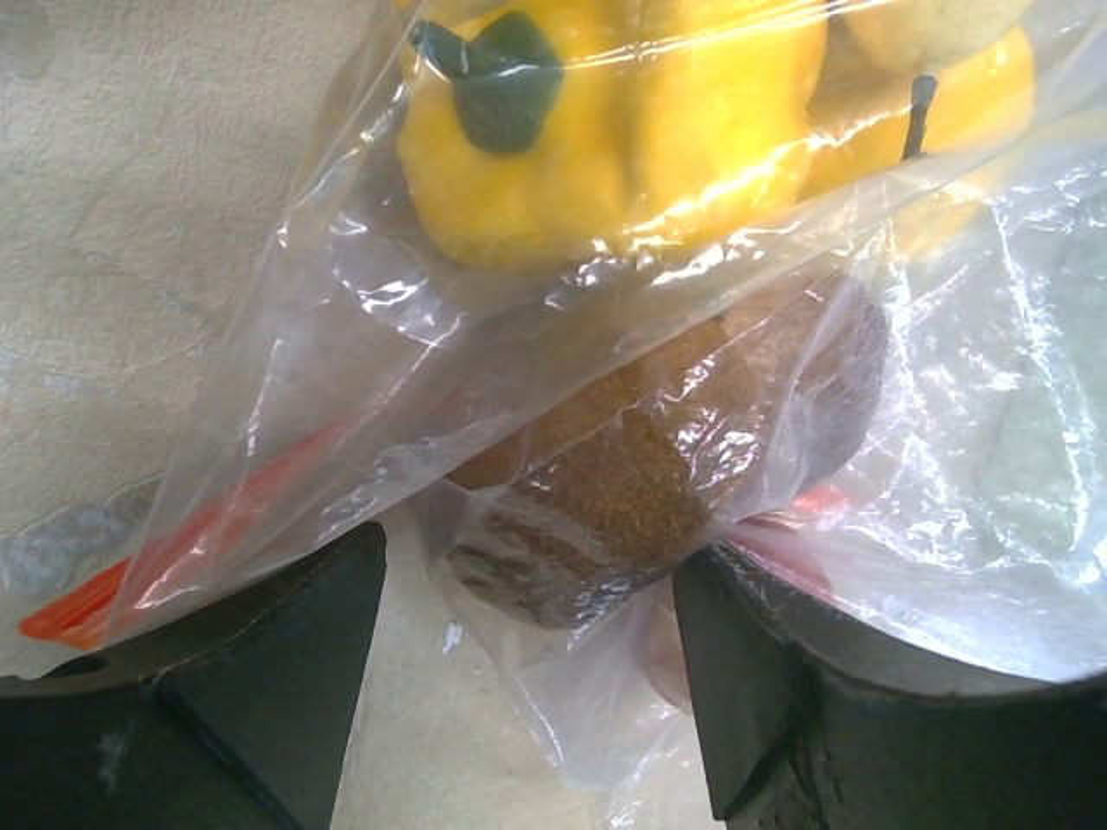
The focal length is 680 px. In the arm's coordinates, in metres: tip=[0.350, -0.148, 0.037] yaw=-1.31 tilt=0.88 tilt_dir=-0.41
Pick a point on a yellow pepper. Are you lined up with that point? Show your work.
Yellow pepper: pixel (575, 130)
Where the gripper would land if lowered vertically: (525, 534)
Error right in the picture ≈ -0.001 m
Error up in the picture ≈ 0.080 m
Picture right, in the arm's axes = (cos(yaw), sin(yaw)) = (cos(-1.31), sin(-1.31)) = (0.258, -0.966)
Picture up, in the arm's axes = (-sin(yaw), cos(yaw)) = (0.966, 0.258)
Move = error right · picture right + error up · picture up = -0.001 · (0.258, -0.966) + 0.080 · (0.966, 0.258) = (0.077, 0.022) m
New position = tip + move = (0.350, -0.148) + (0.077, 0.022) = (0.427, -0.126) m
Length of the move = √(0.077² + 0.022²) = 0.080 m
Lined up (within 0.02 m)? 0.080 ≥ 0.02, so no
